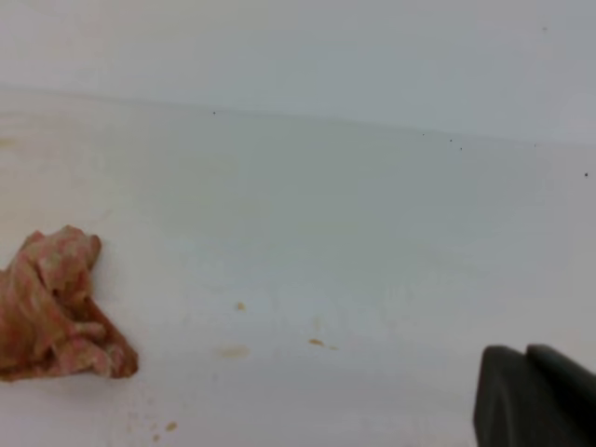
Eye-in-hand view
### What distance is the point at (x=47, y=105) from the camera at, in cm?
57.1 cm

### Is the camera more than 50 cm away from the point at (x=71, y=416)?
no

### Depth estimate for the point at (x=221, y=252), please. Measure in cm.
40.8 cm

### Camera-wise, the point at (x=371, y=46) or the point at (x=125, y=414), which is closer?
the point at (x=125, y=414)

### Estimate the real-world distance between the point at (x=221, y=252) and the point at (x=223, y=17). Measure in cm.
28.2 cm

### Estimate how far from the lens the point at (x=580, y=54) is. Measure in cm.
58.6 cm

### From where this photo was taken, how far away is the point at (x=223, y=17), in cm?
56.9 cm

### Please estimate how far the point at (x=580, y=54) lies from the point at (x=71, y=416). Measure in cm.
57.9 cm

